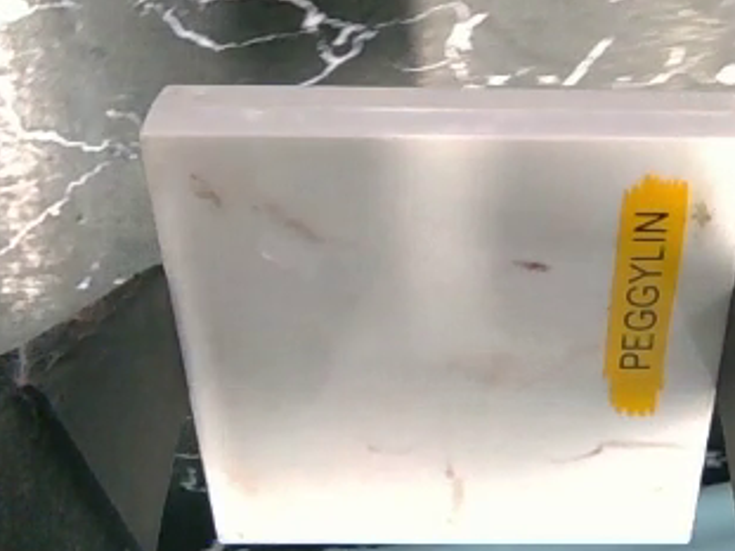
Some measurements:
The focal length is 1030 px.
<question>Length of the straight line joining the spot at x=667, y=537 and the spot at x=107, y=301 in inches? Round it.</question>
<answer>4</answer>
<question>Length of the straight line joining the spot at x=258, y=67 and the spot at x=700, y=523 in inches? Round it.</question>
<answer>7</answer>
<question>Length of the straight line joining the spot at x=450, y=98 and the spot at x=185, y=535 in inches? Round it.</question>
<answer>9</answer>
<question>What is the depth value of the spot at x=107, y=301 in inches? Round it.</question>
<answer>5</answer>
<question>Which of the spot at x=667, y=537 and the spot at x=450, y=98 is the camera farther from?</question>
<answer>spot at x=667, y=537</answer>
<question>Compute the depth of the spot at x=478, y=150 in camera coordinates. Report lengths in inches. Round it.</question>
<answer>5</answer>
<question>Does the camera see the spot at x=258, y=67 from a shorter distance than the spot at x=185, y=535? Write 1 for yes and 0 for no.</question>
<answer>1</answer>
<question>Guess how far the spot at x=700, y=523 is from the lens. Report lengths in inches. Round it.</question>
<answer>12</answer>
